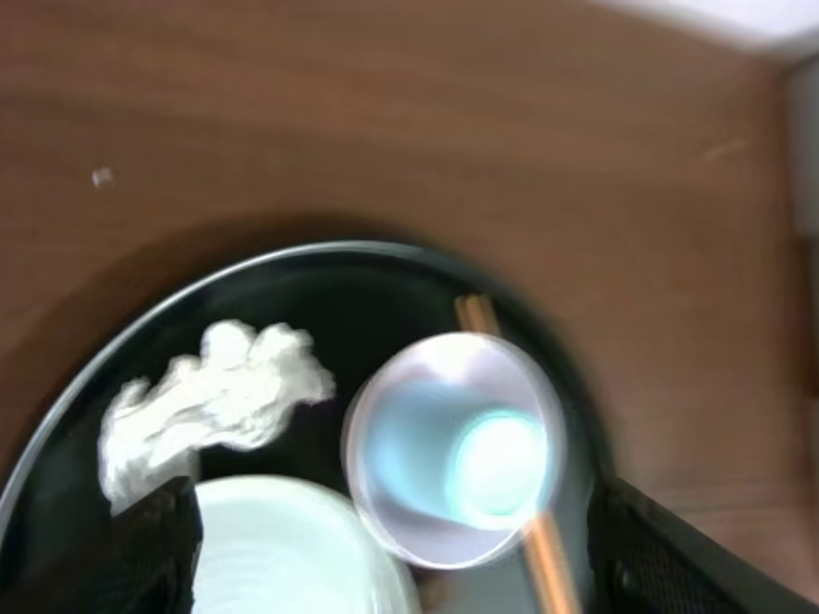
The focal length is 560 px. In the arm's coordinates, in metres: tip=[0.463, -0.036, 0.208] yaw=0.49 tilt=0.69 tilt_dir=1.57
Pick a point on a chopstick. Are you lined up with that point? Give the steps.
Chopstick: at (545, 555)
Going straight down, the gripper lands at: (247, 422)
Offset right in the image: about 0.191 m
Offset up in the image: about -0.087 m
Image right, in the arm's axes = (cos(yaw), sin(yaw)) = (cos(0.49), sin(0.49)) = (0.882, 0.471)
Image up, in the arm's axes = (-sin(yaw), cos(yaw)) = (-0.471, 0.882)
Move = offset right * image right + offset up * image up = 0.191 * (0.882, 0.471) + (-0.087) * (-0.471, 0.882) = (0.209, 0.013) m
Goal = tip + move = (0.463, -0.036) + (0.209, 0.013) = (0.672, -0.023) m
Distance to move = sqrt(0.209^2 + 0.013^2) = 0.209 m
Lined up (within 0.02 m)? 0.209 >= 0.02, so no
